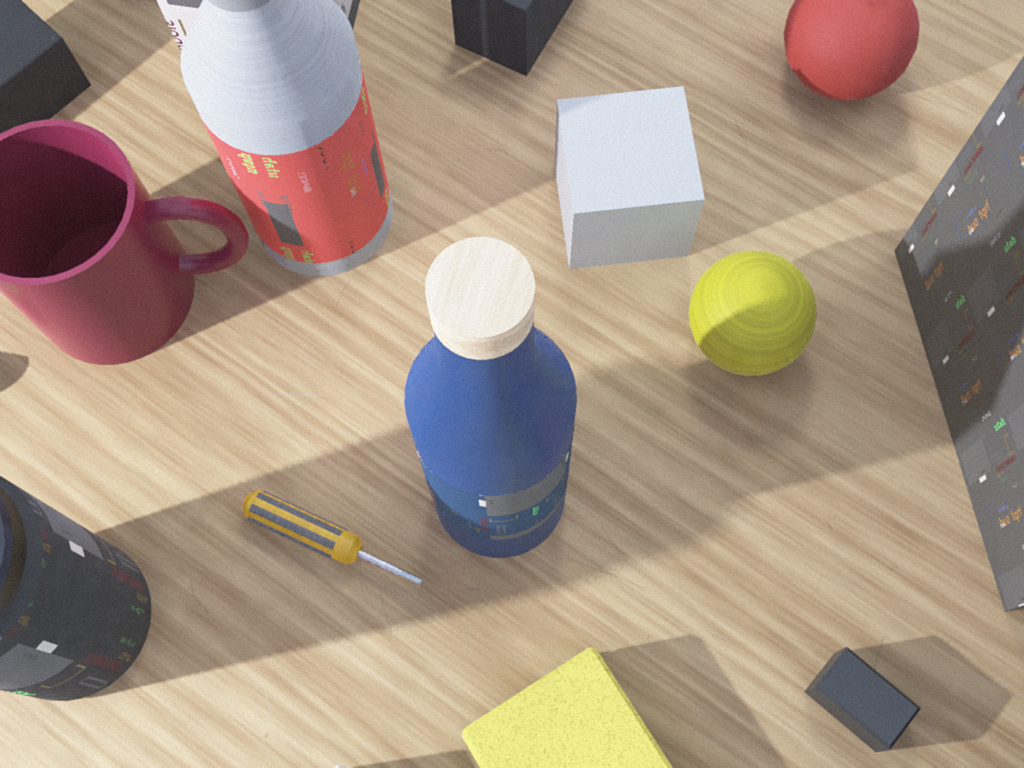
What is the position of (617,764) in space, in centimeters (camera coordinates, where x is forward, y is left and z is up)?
(47.9, -4.2, -15.2)

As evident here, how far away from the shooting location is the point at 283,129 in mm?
456

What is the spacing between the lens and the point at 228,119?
454 mm

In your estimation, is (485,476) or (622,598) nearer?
(485,476)

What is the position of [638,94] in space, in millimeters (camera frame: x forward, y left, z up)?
(545, -58, 132)

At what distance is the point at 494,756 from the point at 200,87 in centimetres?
28.6

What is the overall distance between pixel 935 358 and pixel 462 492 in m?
0.252

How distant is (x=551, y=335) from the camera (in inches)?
22.42

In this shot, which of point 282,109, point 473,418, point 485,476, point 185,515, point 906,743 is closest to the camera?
point 473,418

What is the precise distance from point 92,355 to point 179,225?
81 mm

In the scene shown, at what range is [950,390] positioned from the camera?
1.777 ft

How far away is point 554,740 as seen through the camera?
0.482 metres

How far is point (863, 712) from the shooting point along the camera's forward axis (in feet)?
1.599

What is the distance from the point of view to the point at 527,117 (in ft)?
1.998

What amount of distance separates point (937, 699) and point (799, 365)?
160mm

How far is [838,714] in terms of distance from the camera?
0.499m

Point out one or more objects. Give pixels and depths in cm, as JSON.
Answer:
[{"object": "block", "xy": [862, 700], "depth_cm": 48.9}, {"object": "bottle", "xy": [491, 403], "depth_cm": 37.2}]
